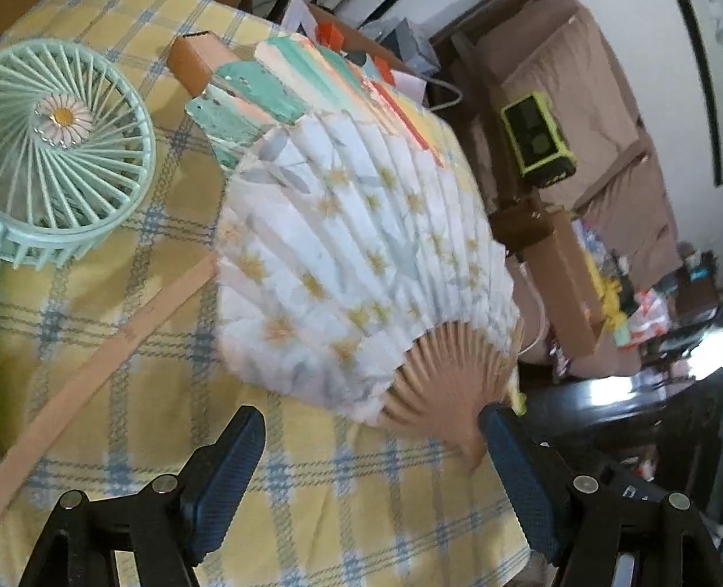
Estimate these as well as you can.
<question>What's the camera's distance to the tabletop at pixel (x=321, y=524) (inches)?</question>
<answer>4.7 inches</answer>
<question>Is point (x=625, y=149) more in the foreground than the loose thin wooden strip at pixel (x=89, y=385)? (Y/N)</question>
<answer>N</answer>
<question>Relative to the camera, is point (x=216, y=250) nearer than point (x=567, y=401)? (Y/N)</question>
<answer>Y</answer>
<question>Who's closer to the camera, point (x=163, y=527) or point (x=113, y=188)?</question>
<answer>point (x=163, y=527)</answer>
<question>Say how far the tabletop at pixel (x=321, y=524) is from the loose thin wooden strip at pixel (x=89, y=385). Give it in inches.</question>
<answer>4.0 inches</answer>
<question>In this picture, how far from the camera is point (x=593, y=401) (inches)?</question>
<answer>78.0 inches</answer>
